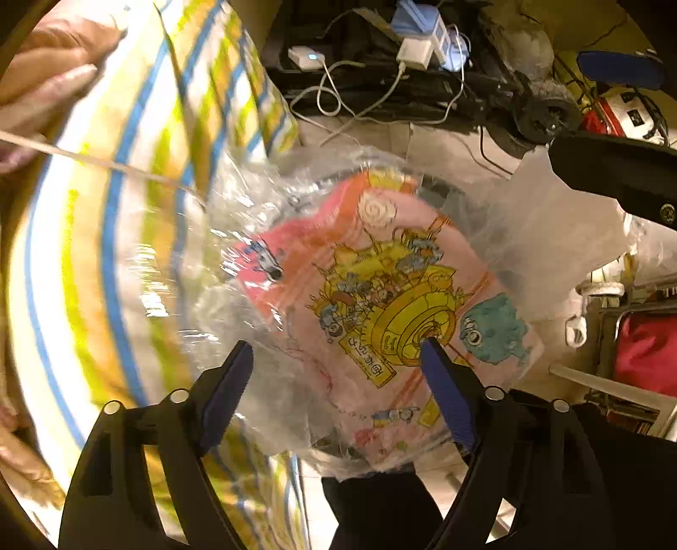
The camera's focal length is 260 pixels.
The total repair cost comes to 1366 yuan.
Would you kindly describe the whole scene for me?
A black gripper is held over a container lined with a clear plastic bag, which holds a pink item printed with colorful cartoon characters. Striped fabric in yellow, blue, green and white fills the left side, with part of a person's hand at the edge. White cables and adapters lie at the top, and various household items are cluttered on the right.
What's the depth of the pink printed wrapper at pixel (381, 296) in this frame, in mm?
154 millimeters
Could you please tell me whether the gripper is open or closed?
It is open.
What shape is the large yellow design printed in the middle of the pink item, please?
Round, like a wheel
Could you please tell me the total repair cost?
1366 yuan
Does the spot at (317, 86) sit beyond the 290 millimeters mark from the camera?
yes
